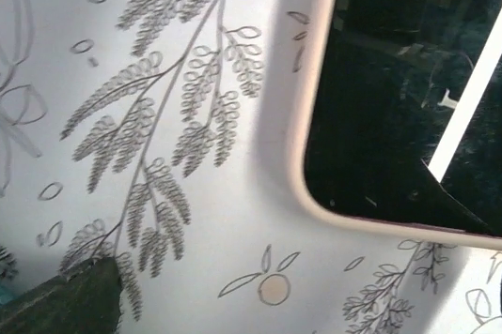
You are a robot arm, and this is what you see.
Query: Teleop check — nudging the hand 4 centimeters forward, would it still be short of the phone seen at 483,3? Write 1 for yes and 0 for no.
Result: 0
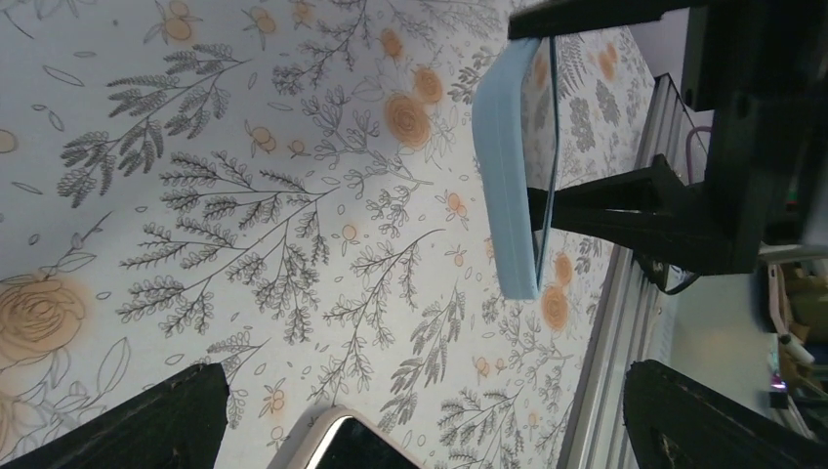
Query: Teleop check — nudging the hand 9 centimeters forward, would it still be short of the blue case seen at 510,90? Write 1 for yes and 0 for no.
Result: 0
